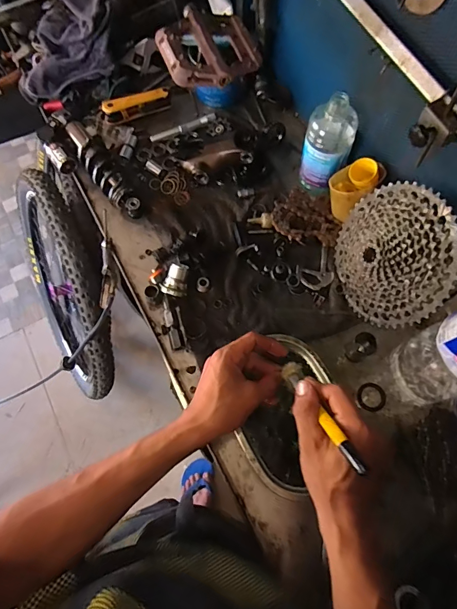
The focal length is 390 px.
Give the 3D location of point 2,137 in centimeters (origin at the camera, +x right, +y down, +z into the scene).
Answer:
(-58.2, -43.1, 101.9)

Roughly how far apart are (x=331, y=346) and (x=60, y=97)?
669 mm

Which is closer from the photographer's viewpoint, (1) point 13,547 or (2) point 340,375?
(1) point 13,547

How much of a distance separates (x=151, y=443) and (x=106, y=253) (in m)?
0.35

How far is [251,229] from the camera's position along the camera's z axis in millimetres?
667

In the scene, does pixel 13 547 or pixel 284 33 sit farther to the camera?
pixel 284 33

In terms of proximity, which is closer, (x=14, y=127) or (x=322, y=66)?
(x=322, y=66)

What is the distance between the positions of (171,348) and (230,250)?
0.608ft

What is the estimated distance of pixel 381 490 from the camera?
0.53 metres

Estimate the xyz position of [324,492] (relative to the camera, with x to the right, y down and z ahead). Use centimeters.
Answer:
(8.9, 17.5, 36.6)

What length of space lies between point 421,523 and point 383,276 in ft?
1.07

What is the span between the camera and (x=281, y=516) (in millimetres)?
521

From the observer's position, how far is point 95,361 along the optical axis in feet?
3.20

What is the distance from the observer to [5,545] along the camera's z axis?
1.131 ft

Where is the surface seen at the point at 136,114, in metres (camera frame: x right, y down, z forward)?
(-0.174, -0.358, 0.743)

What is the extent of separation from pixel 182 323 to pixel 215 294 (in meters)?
0.07

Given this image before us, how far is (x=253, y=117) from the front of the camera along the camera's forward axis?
74.5 centimetres

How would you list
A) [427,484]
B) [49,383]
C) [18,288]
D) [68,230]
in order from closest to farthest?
1. [427,484]
2. [68,230]
3. [49,383]
4. [18,288]

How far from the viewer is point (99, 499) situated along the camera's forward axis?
0.39 m

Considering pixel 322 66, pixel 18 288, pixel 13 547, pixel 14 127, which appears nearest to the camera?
pixel 13 547

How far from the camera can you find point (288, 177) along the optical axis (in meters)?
0.71

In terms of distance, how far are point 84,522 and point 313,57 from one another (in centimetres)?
71.2

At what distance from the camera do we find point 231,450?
0.56 metres
